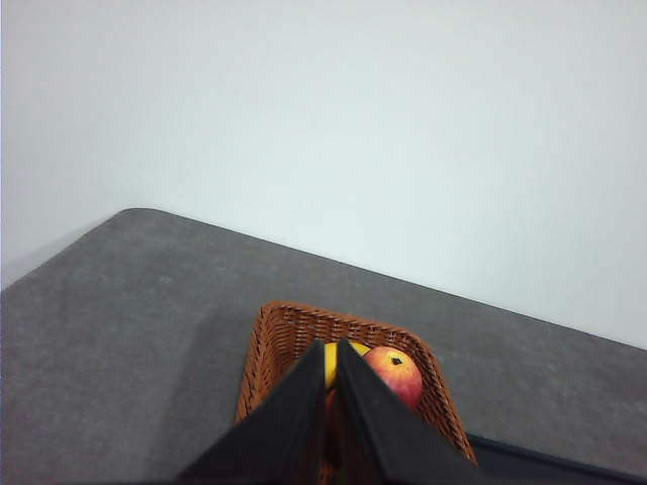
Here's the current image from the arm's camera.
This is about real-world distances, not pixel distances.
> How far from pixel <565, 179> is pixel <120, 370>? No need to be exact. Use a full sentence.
The direct distance between pixel <120, 370> and pixel <565, 179> works out to 69 cm.
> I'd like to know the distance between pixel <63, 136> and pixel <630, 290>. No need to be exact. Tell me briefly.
The estimated distance from pixel <630, 290> to pixel <63, 136> is 100 cm.
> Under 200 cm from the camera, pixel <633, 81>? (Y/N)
Y
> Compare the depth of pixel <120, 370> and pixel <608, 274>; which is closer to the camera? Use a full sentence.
In the comparison between pixel <120, 370> and pixel <608, 274>, the closer to the camera is pixel <120, 370>.
